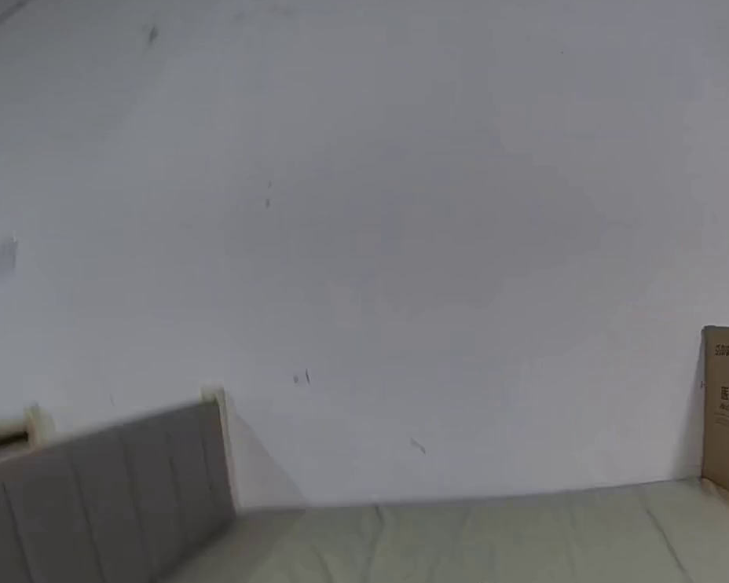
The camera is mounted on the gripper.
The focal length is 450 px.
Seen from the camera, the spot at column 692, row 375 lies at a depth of 111 cm.
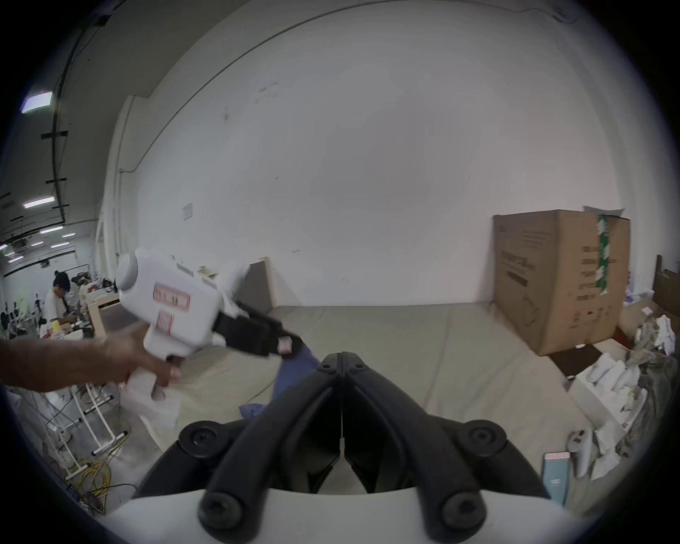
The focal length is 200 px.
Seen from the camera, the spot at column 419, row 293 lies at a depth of 113 cm.
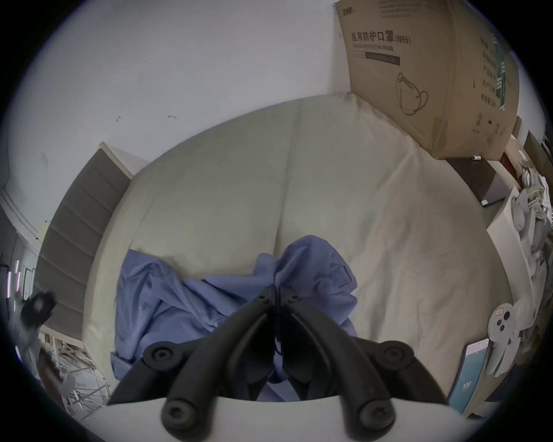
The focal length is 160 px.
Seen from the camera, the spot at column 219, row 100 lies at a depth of 62 cm.
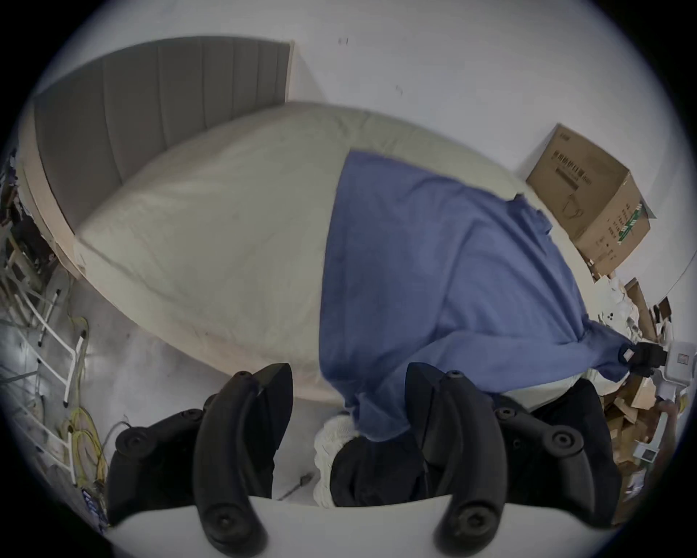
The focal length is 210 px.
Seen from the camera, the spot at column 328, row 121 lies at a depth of 55 cm.
